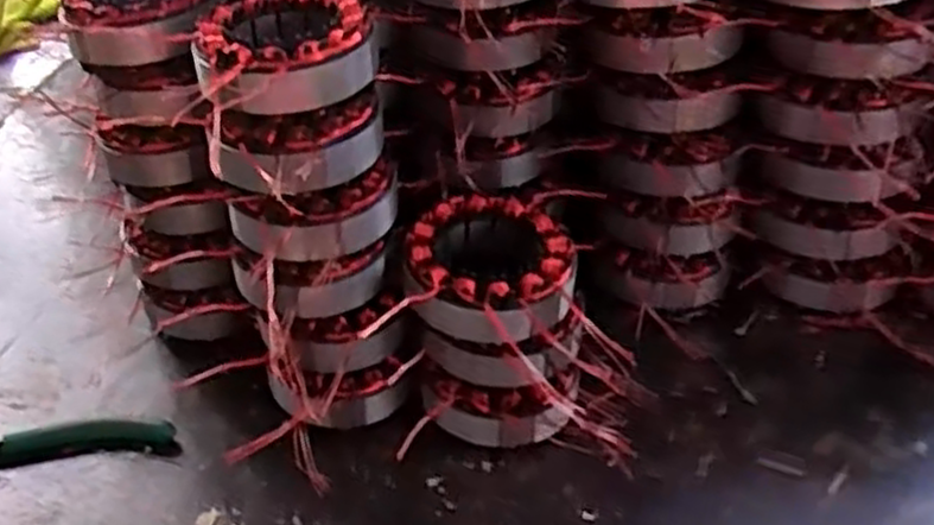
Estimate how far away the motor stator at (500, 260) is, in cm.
47.4
